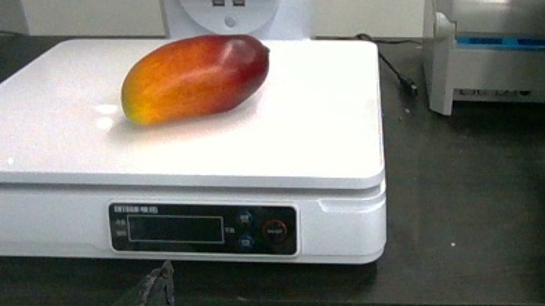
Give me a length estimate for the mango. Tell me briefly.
Probably 11.3 cm.

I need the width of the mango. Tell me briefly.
5.9 cm

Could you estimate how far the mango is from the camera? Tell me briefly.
About 41.8 cm from the camera.

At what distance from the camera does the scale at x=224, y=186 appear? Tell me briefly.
37.5 cm.

